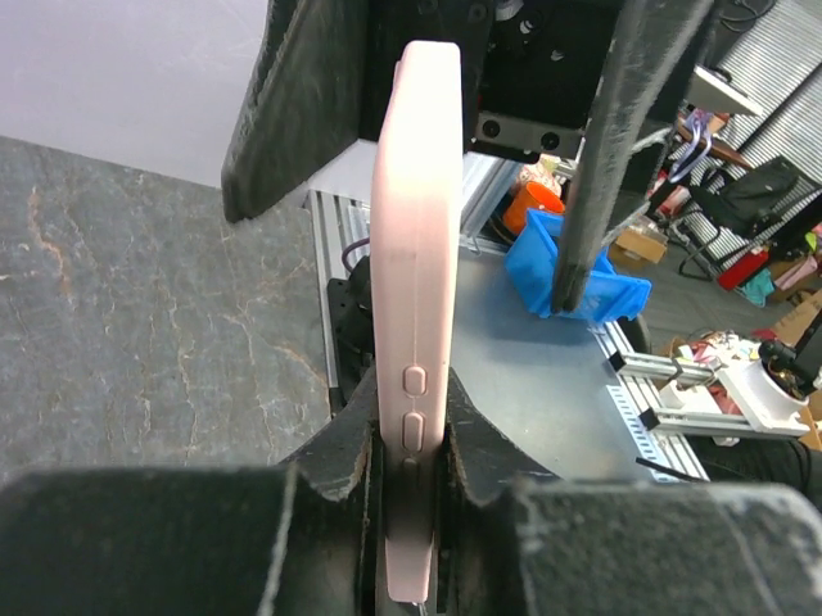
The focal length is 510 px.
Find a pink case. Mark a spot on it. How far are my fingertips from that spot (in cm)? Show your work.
Where the fingertips would meet: at (412, 372), depth: about 14.9 cm
Pink case: at (418, 167), depth: about 7.0 cm
Forward = object depth - fingertip depth = 7.0 - 14.9 = -7.9 cm
Right of the fingertips: about 0.2 cm
Down from the fingertips: about -3.8 cm
Straight-line distance = sqrt(forward^2 + right^2 + down^2) = sqrt((-7.9)^2 + 0.2^2 + (-3.8)^2) = 8.8 cm
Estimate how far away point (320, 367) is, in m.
0.584
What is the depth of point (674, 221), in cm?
391.0
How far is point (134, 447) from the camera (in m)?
0.435
